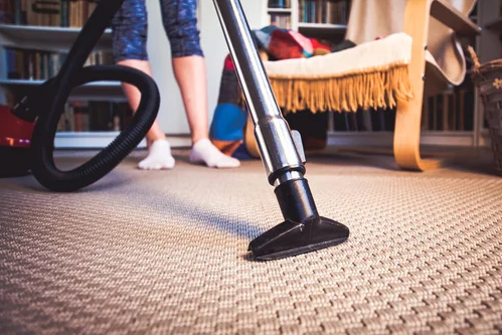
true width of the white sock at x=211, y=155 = 0.1 meters
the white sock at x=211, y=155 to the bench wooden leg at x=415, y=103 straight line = 0.8 meters
